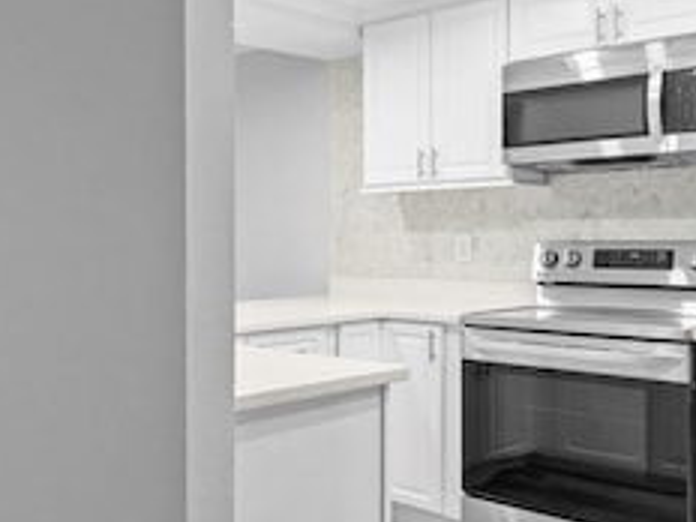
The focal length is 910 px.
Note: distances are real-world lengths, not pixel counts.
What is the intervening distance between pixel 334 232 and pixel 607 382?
5.83 feet

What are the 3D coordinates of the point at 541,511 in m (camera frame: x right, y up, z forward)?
(0.64, -0.89, 3.54)

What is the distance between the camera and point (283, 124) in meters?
4.79

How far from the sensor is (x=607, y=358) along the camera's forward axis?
338cm

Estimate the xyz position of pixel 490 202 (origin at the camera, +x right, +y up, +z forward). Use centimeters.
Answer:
(59, 26, 437)

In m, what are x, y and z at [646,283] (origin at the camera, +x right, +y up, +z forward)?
(1.08, -0.08, 3.90)

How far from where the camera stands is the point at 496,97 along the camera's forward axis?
4.05 metres

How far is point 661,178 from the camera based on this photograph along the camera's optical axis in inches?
157

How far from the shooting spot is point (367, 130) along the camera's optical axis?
4.40 meters

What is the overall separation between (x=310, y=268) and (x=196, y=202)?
325 cm

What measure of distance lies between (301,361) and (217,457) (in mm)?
582

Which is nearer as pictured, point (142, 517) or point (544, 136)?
point (142, 517)

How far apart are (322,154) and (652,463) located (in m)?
2.23

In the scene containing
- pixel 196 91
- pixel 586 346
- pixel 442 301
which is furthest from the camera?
pixel 442 301

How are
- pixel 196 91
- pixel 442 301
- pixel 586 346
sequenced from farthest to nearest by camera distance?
pixel 442 301
pixel 586 346
pixel 196 91

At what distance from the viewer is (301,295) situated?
15.6 ft

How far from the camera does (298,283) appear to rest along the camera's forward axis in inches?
188

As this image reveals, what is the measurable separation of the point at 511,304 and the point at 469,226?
0.42 meters

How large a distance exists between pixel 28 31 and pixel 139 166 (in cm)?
47

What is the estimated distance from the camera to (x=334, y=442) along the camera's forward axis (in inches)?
77.7

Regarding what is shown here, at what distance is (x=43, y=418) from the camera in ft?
5.90

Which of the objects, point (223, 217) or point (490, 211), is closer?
point (223, 217)
